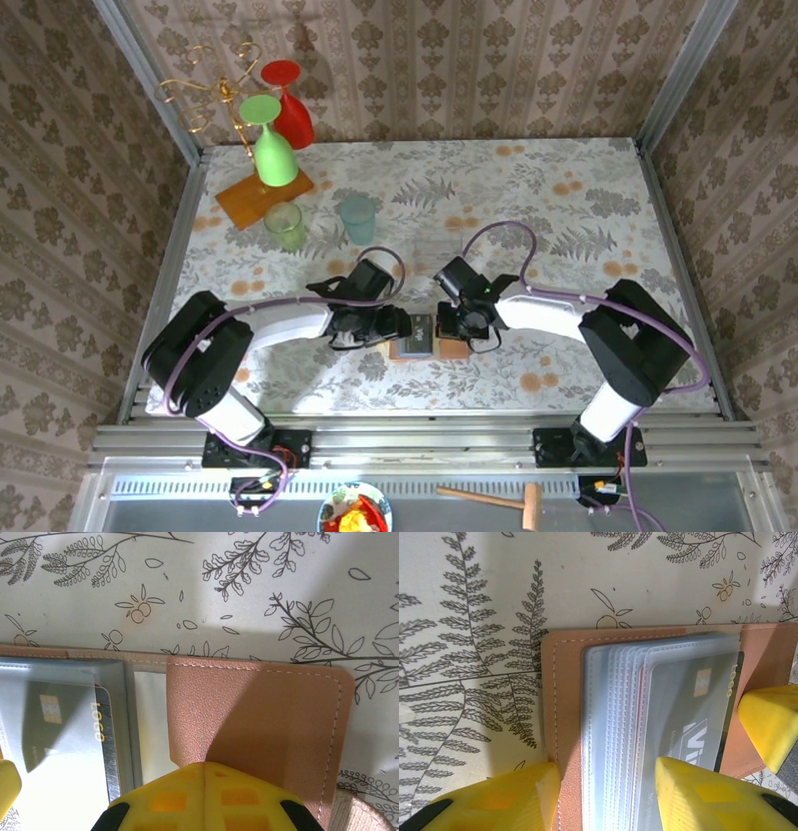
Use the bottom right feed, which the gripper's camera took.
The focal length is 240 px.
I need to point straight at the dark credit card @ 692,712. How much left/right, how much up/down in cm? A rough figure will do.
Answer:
4 right; 2 up
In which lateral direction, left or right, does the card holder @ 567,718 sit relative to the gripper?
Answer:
left
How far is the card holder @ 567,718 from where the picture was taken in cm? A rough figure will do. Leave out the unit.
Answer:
9
